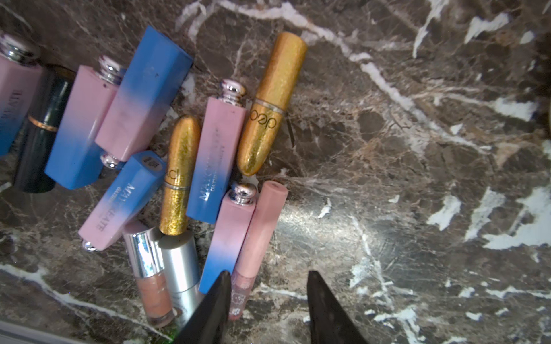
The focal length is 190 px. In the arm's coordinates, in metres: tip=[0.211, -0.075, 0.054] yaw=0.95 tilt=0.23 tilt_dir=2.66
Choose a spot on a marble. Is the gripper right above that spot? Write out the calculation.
Marble: pixel (410, 156)
Going straight down, the gripper lands at: (271, 240)
Offset right in the image ≈ 0.088 m
Offset up in the image ≈ 0.051 m
Image right, in the arm's axes = (cos(yaw), sin(yaw)) = (cos(0.95), sin(0.95)) = (0.582, 0.813)
Image up, in the arm's axes = (-sin(yaw), cos(yaw)) = (-0.813, 0.582)
Move = offset right * image right + offset up * image up = 0.088 * (0.582, 0.813) + 0.051 * (-0.813, 0.582) = (0.010, 0.101) m
Target = tip + move = (0.211, -0.075) + (0.010, 0.101) = (0.221, 0.026) m
Length of the move = sqrt(0.010^2 + 0.101^2) = 0.101 m
Lined up (within 0.02 m)? 0.101 >= 0.02, so no
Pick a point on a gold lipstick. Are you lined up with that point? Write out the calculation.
Gold lipstick: pixel (282, 72)
Going straight down, the gripper lands at: (271, 240)
Offset right in the image ≈ 0.006 m
Offset up in the image ≈ 0.094 m
Image right, in the arm's axes = (cos(yaw), sin(yaw)) = (cos(0.95), sin(0.95)) = (0.582, 0.813)
Image up, in the arm's axes = (-sin(yaw), cos(yaw)) = (-0.813, 0.582)
Move = offset right * image right + offset up * image up = 0.006 * (0.582, 0.813) + 0.094 * (-0.813, 0.582) = (-0.073, 0.060) m
Target = tip + move = (0.211, -0.075) + (-0.073, 0.060) = (0.138, -0.015) m
Length of the move = sqrt((-0.073)^2 + 0.060^2) = 0.094 m
Lined up (within 0.02 m)? 0.094 >= 0.02, so no
